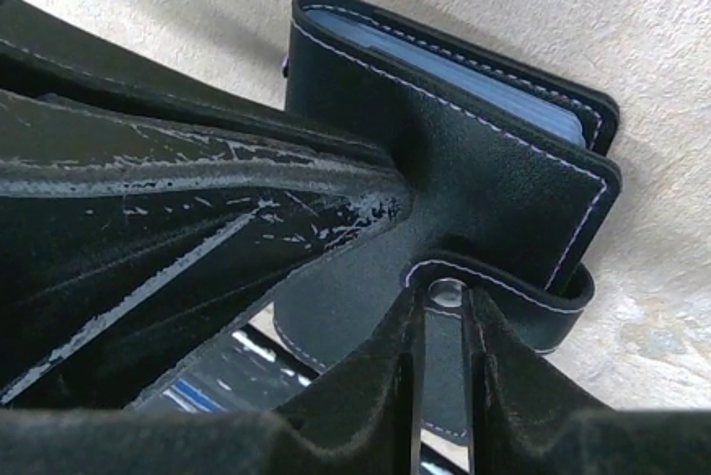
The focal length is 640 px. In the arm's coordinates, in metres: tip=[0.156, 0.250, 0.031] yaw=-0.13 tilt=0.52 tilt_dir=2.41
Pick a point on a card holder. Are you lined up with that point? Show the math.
Card holder: at (496, 141)
Where the gripper would land: (449, 289)
Offset right in the image: about 0.009 m
Offset up in the image: about 0.039 m
Image right, in the arm's axes = (cos(yaw), sin(yaw)) = (cos(-0.13), sin(-0.13)) = (0.992, -0.130)
Image up, in the arm's axes = (-sin(yaw), cos(yaw)) = (0.130, 0.992)
Move = offset right * image right + offset up * image up = 0.009 * (0.992, -0.130) + 0.039 * (0.130, 0.992) = (0.014, 0.038) m
Goal = tip + move = (0.156, 0.250) + (0.014, 0.038) = (0.170, 0.288) m
Length of the move = sqrt(0.014^2 + 0.038^2) = 0.040 m
Lined up (within 0.02 m)? 0.040 >= 0.02, so no
